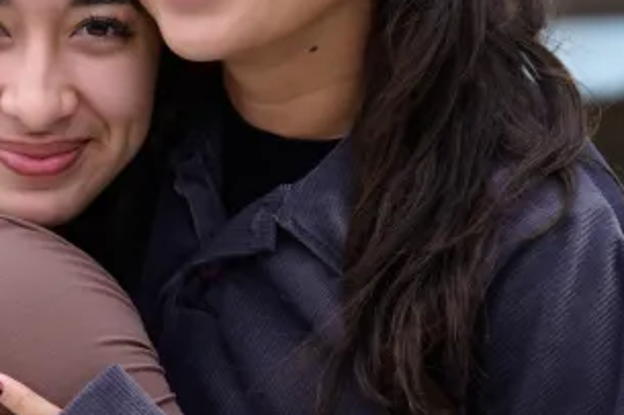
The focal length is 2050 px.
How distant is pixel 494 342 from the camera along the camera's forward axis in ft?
5.36

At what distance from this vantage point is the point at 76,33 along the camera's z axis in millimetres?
1855

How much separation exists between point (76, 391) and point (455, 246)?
32 centimetres

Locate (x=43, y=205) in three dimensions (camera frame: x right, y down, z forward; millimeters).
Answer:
(-245, -2, 1870)

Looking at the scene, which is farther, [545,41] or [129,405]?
[545,41]

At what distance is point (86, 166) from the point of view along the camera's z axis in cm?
189

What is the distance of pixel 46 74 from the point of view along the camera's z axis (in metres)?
1.82

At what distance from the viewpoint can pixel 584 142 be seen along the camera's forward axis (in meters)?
1.71

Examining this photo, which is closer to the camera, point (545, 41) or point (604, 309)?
point (604, 309)

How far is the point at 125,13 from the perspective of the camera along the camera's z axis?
1.86m

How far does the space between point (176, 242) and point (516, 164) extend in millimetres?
372

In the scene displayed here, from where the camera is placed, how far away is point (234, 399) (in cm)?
174

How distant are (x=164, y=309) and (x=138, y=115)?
0.19 meters

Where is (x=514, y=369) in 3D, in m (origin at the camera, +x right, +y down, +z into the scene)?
(0.16, 0.13, 1.63)

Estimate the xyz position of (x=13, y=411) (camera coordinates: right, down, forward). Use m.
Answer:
(-0.23, 0.16, 1.59)

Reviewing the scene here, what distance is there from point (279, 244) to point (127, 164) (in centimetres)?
29

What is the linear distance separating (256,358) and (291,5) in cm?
31

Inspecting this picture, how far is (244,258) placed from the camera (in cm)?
178

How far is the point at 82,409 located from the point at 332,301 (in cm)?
25

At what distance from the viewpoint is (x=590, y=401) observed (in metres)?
1.61
